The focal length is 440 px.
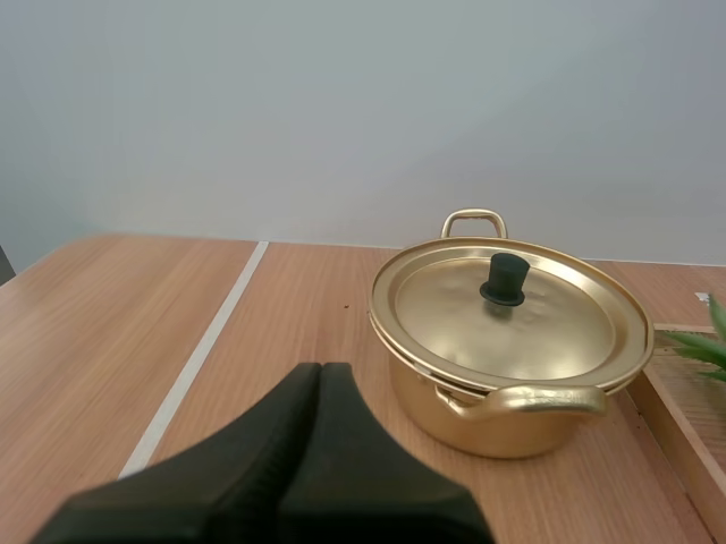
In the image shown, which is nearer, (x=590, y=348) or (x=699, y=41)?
(x=590, y=348)

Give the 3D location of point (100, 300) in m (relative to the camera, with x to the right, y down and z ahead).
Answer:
(-0.243, 0.027, 0.393)

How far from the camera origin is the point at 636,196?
443 mm

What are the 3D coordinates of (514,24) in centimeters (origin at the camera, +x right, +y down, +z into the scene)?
(12.1, -20.8, 36.9)

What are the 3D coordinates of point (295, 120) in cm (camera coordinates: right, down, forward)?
(-7.3, -14.6, 42.8)

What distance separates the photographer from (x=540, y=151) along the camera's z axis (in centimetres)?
42.5

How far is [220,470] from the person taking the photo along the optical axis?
2.46 inches

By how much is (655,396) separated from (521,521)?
0.127 meters

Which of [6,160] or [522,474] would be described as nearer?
[522,474]

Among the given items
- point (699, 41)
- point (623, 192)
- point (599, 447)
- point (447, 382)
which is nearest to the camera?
point (447, 382)

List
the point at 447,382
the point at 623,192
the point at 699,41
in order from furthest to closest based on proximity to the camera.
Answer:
the point at 623,192
the point at 699,41
the point at 447,382

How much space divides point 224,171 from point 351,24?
0.194 meters

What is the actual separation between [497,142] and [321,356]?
263mm

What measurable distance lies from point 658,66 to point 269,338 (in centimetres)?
40.4

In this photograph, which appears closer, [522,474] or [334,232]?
[522,474]

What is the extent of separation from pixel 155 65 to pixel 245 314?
0.250 m

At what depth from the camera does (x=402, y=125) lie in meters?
0.422

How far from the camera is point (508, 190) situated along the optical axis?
0.450 metres

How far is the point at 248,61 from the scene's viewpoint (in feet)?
1.315

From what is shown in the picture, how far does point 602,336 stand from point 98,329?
371mm

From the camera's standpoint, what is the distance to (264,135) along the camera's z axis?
438 millimetres

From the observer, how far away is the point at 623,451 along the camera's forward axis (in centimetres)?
26.9

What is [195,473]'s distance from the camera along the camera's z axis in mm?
61
